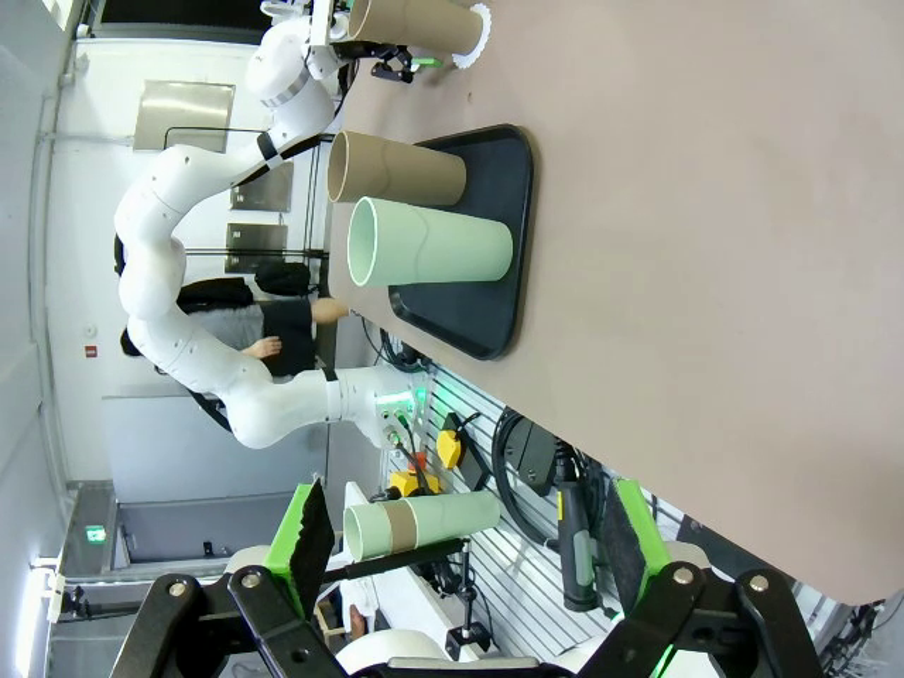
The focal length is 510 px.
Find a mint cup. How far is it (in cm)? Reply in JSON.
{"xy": [403, 243], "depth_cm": 46.0}
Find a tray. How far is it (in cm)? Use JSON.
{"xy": [472, 317], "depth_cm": 61.0}
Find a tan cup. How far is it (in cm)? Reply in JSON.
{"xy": [369, 165], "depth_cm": 54.1}
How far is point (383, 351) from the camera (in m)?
1.137
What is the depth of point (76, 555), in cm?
311.5
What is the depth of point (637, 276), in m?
0.392
